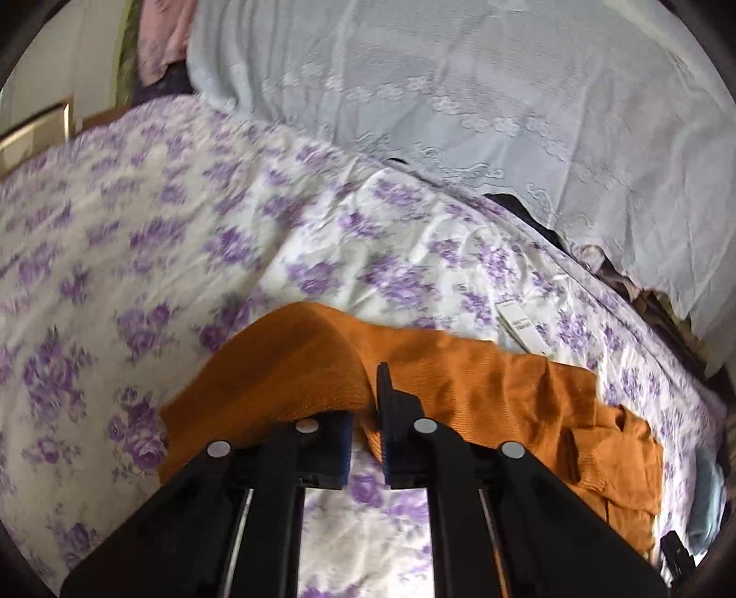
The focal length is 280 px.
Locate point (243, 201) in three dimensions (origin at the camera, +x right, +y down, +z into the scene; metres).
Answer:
(-0.132, -0.109, 0.274)

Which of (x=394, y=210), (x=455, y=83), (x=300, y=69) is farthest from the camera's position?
(x=300, y=69)

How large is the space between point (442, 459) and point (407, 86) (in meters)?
0.56

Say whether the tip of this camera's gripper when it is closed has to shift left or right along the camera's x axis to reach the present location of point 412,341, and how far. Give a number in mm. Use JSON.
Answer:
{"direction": "right", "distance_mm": 34}

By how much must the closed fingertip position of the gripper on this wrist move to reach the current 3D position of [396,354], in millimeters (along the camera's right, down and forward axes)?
(22, 1, 58)

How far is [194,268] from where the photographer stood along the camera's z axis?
19.5 cm

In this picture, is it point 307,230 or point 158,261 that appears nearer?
point 158,261

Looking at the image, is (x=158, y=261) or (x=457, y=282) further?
(x=457, y=282)

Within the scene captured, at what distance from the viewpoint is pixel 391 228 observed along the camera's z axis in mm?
306

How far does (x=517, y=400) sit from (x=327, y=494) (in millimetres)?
172

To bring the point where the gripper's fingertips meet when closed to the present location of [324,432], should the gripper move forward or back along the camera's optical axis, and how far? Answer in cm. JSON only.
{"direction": "back", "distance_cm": 5.4}

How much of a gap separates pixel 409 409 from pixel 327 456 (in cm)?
3.1

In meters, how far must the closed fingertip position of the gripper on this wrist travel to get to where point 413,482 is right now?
0.07

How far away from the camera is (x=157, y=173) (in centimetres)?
28.8

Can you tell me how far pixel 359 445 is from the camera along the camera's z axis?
0.462ft

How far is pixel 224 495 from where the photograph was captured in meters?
0.05

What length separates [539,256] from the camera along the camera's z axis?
0.37 metres

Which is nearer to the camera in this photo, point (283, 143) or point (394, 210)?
point (394, 210)

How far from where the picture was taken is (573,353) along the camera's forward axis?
292 mm

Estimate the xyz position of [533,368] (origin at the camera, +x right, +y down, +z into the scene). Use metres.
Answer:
(0.164, 0.065, 0.235)

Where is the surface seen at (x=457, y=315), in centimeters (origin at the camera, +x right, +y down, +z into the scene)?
(8.4, 1.2, 24.8)

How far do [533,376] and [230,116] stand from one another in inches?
27.99

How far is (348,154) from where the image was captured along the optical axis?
0.42 metres

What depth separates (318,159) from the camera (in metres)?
0.40

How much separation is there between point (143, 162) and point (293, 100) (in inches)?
13.31

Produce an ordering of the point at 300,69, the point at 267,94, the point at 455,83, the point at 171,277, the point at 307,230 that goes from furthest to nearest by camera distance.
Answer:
the point at 267,94 → the point at 300,69 → the point at 455,83 → the point at 307,230 → the point at 171,277

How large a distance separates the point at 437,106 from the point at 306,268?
0.41 metres
